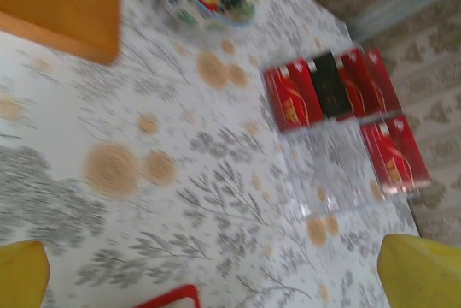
The true width of the red cover @ <395, 156> is 5.5 cm.
The estimate for the length of the red cover @ <395, 156> is 8.5 cm.
